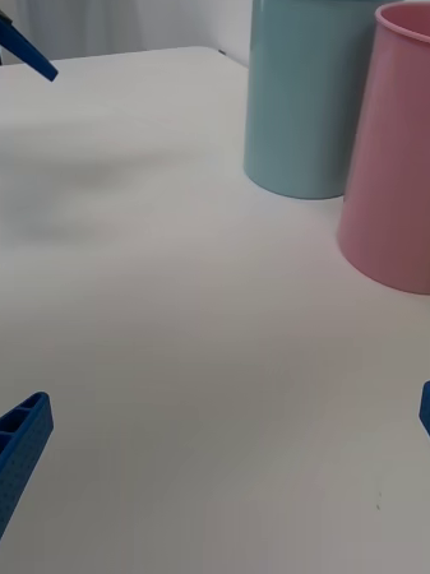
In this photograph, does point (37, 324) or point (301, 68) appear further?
point (301, 68)

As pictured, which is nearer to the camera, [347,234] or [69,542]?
[69,542]

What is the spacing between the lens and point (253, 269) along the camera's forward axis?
0.482 m

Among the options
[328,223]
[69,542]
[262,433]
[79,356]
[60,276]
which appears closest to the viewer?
[69,542]

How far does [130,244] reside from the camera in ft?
1.655

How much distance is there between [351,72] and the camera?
489 millimetres

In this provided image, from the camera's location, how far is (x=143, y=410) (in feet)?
1.182

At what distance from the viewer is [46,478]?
0.320m

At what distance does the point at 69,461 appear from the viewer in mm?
330

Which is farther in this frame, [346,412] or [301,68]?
[301,68]

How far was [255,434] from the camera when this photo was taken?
34.8 centimetres

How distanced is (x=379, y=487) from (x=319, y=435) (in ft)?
0.163

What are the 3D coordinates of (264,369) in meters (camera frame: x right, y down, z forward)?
(0.039, 0.063, 0.391)

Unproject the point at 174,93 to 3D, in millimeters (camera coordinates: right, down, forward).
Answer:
(-68, -322, 822)

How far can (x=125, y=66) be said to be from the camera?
3.012ft

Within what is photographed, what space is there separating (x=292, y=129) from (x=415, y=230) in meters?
0.188

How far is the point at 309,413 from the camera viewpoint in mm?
362

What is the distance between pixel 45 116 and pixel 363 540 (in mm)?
676

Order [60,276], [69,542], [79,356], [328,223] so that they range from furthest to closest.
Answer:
1. [328,223]
2. [60,276]
3. [79,356]
4. [69,542]

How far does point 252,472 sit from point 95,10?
1.614 meters

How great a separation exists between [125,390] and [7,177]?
13.81 inches

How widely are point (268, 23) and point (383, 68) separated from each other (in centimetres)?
16.1

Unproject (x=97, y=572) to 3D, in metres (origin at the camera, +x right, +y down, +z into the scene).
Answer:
(-0.064, 0.155, 0.281)
